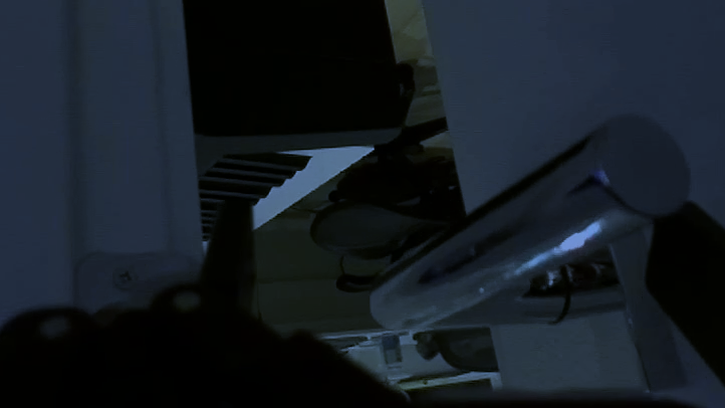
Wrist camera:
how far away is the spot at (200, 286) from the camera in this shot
4.8 inches
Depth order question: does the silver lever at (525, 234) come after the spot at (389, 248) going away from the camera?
No
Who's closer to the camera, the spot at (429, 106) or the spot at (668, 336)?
The spot at (668, 336)
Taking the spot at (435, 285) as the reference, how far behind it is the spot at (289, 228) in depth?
127.1 inches
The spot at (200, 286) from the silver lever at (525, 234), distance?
2.6 inches
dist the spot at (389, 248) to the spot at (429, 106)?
22.1 inches
